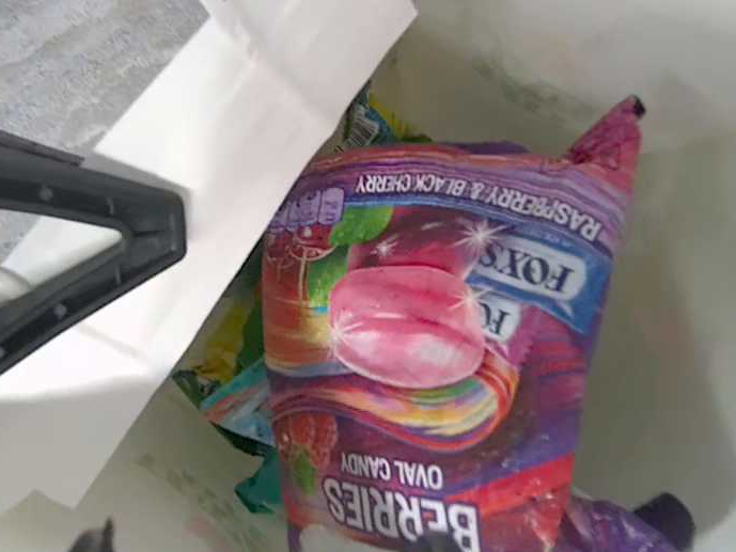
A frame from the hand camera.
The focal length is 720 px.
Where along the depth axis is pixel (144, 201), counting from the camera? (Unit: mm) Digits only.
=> 155
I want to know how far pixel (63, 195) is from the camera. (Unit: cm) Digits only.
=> 14.7
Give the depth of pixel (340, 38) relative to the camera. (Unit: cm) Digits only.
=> 16.2
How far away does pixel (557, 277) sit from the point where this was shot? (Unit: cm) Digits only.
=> 17.3
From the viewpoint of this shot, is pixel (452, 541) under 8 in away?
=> yes
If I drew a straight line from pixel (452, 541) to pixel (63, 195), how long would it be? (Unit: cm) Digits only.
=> 10.2
